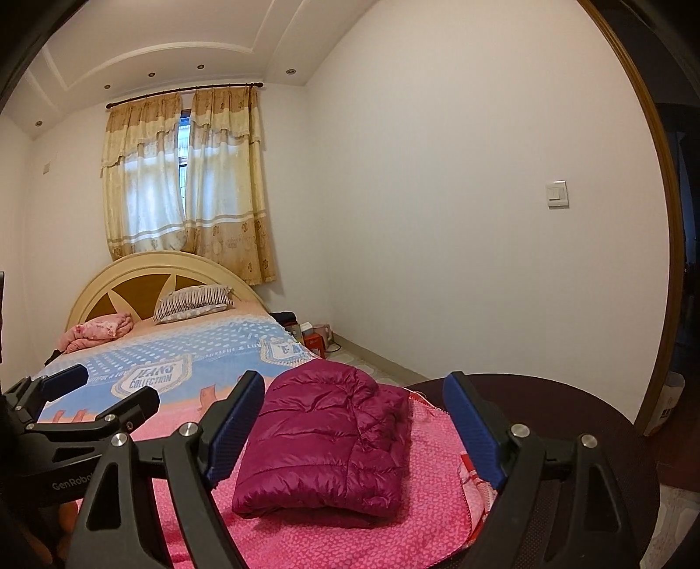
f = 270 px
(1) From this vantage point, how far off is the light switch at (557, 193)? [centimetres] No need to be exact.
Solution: 75 centimetres
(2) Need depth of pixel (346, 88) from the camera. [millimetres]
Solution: 1580 millimetres
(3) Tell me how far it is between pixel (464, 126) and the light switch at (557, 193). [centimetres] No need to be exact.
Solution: 54 centimetres
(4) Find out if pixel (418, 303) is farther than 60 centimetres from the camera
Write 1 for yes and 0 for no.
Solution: 1
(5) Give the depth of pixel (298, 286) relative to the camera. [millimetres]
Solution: 2306 millimetres
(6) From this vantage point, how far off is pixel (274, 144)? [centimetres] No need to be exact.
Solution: 207 centimetres
